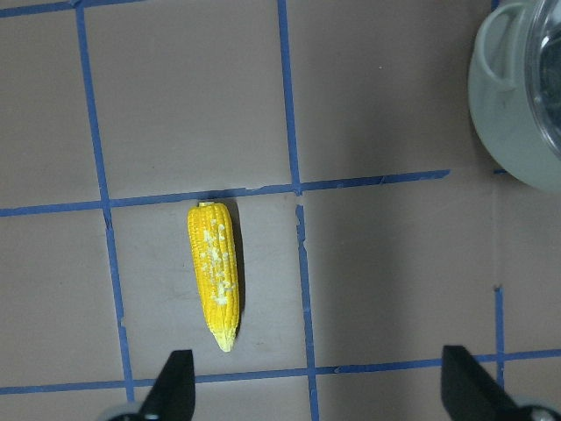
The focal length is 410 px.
* **sideways alignment to the corn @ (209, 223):** left: 98 mm
* **the lid camera distance:** 354 mm
* **alignment offset from the gripper axis to the lid:** right: 215 mm; up: 186 mm
* **depth of the corn:** 457 mm
